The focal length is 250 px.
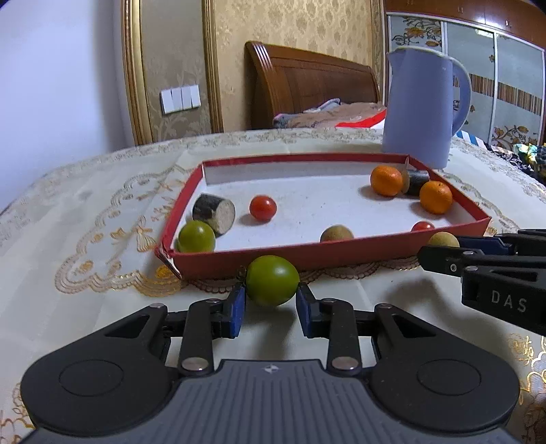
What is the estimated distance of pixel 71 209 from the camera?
1.019ft

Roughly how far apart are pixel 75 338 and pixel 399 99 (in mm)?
563

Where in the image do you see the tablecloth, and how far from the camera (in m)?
[102, 239], 0.245 m

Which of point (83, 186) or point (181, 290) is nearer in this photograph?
point (181, 290)

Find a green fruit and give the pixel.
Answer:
(272,280)

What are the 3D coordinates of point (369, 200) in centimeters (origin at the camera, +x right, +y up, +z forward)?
(11.9, 3.2, 29.1)

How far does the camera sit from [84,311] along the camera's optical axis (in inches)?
6.31

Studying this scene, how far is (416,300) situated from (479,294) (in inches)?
3.20

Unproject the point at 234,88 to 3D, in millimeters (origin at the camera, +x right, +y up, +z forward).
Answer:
(-167, 652, 1074)

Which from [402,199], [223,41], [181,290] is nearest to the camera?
[181,290]

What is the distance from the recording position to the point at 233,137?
568mm

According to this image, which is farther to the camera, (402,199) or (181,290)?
(402,199)

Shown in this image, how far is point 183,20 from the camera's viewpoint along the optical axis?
0.700m

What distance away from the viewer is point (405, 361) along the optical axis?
0.182 feet

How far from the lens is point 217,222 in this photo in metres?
0.229

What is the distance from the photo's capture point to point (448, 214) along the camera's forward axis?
25.8 cm

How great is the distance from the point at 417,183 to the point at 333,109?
1265 mm

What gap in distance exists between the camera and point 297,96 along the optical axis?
4.158 ft

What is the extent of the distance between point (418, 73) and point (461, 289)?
378 millimetres

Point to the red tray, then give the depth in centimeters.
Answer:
(341,254), 18.6 centimeters
